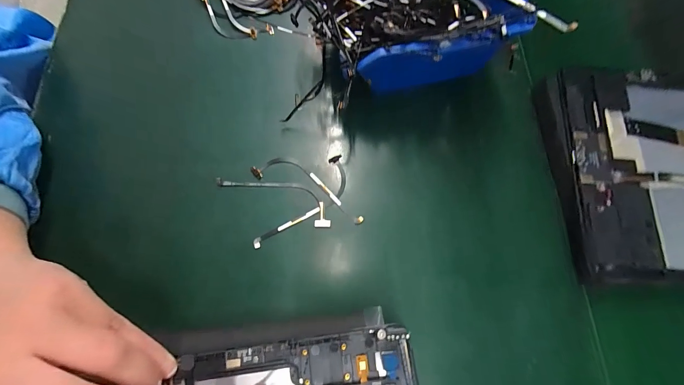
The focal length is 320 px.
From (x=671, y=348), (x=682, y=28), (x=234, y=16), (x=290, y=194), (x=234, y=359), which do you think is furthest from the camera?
(x=671, y=348)

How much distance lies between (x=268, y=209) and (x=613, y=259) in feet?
0.726

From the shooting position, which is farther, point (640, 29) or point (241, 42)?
point (640, 29)

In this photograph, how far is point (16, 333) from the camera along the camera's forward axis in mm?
133

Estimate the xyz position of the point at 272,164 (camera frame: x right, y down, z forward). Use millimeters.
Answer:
(-51, -21, 233)

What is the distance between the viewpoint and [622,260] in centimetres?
19.1

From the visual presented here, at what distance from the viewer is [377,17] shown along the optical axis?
20.5 cm

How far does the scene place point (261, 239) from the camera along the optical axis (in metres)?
0.218

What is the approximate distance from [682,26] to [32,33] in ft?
2.615

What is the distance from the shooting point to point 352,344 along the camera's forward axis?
0.175 metres

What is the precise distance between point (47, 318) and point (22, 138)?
14.1cm

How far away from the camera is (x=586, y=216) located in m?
0.201

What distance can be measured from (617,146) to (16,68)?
436mm

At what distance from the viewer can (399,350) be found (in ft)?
0.566

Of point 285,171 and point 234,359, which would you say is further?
point 285,171

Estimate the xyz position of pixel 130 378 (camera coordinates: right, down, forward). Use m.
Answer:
(-0.094, 0.083, 0.140)

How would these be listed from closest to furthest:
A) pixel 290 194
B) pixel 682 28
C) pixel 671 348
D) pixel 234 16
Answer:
pixel 290 194, pixel 234 16, pixel 682 28, pixel 671 348

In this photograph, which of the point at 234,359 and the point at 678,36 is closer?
the point at 234,359

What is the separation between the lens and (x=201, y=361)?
0.562 ft

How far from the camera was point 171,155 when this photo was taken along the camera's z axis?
0.860 ft

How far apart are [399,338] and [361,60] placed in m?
0.164

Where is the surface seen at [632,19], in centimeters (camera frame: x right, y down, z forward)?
(43.3, -25.8, 47.0)
